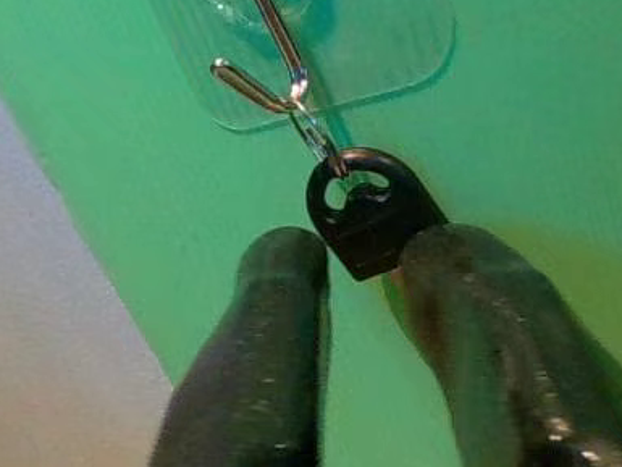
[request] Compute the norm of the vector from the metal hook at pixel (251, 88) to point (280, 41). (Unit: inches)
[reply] approximately 0.4in
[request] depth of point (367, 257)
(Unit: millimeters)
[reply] approximately 118mm
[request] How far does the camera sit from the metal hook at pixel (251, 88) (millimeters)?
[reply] approximately 111mm
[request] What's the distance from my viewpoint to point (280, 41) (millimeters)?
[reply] approximately 103mm
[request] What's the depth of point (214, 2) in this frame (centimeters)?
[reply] approximately 10.7cm
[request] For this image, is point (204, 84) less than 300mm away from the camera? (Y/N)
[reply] Y
